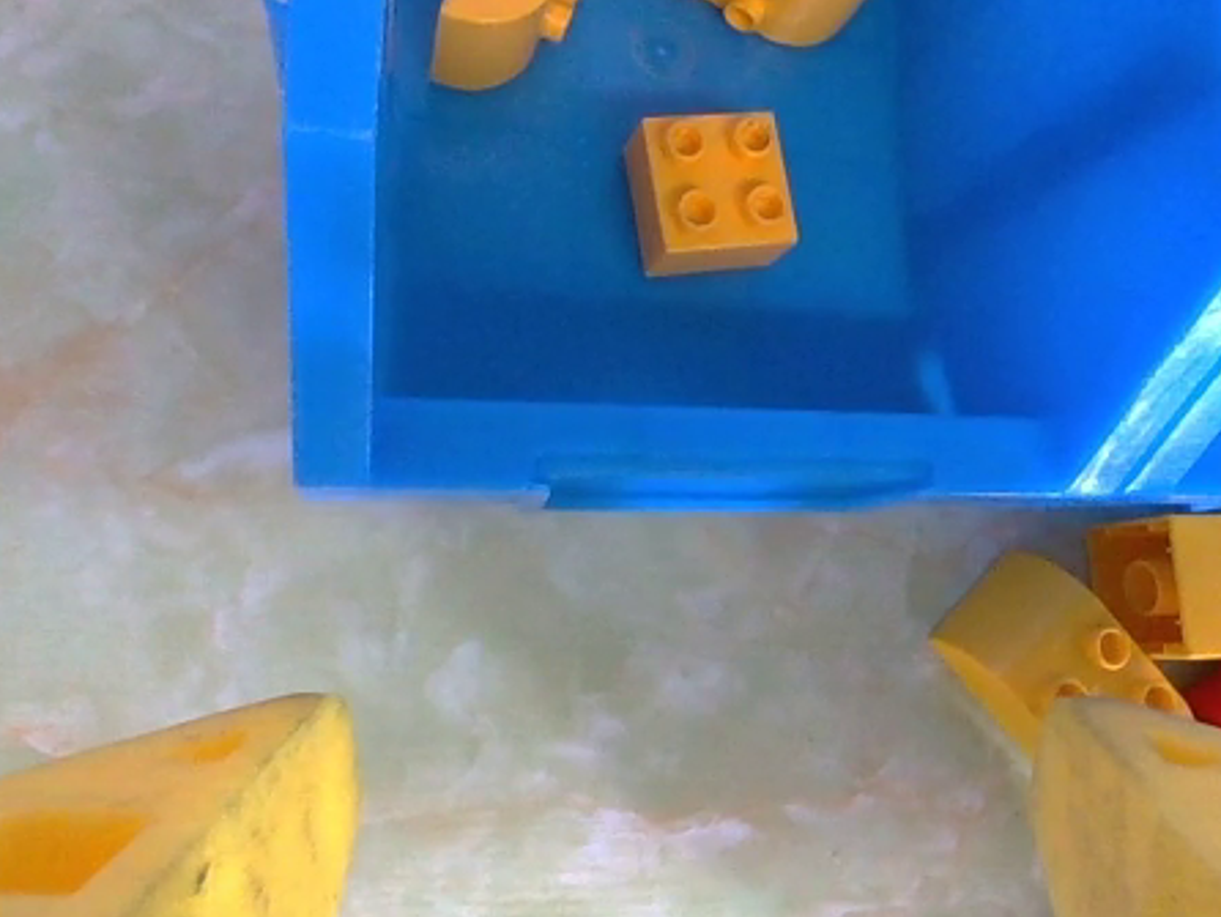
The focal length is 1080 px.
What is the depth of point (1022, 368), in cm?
22.1
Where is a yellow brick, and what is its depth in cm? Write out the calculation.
Pixel: (710, 184)
Edge pixels: (632, 204), (783, 178)
Size in pixels = sqrt((783 - 632)**2 + (204 - 178)**2) = 153 px
Physical size ~ 3.5 cm
Distance from the camera = focal length * physical size / size in pixels = 1080 * 3.5 / 153 = 24.7 cm
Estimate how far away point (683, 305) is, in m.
0.252
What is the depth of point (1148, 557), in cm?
25.1
